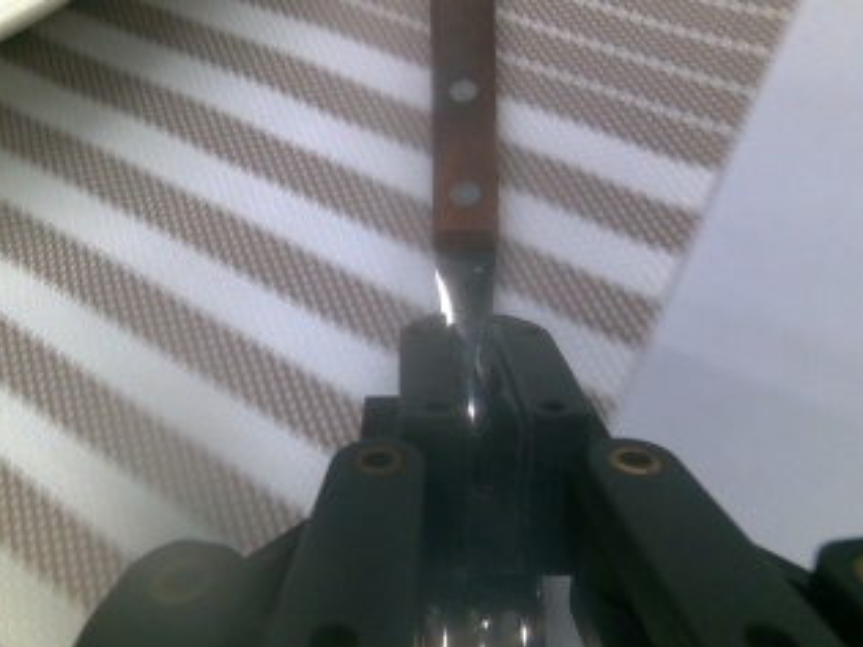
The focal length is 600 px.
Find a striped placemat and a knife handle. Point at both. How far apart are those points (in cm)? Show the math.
Striped placemat: pixel (135, 256), depth ≈ 13.3 cm
Knife handle: pixel (467, 215), depth ≈ 11.6 cm
Offset across the image ≈ 7.3 cm
Depth offset = 13.3 - 11.6 = 1.7 cm
Distance = sqrt(offset across the image^2 + depth offset^2) = sqrt(7.3^2 + 1.7^2) = 7.5 cm
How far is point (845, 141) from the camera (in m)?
0.128
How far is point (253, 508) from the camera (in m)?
0.109
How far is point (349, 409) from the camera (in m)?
0.115
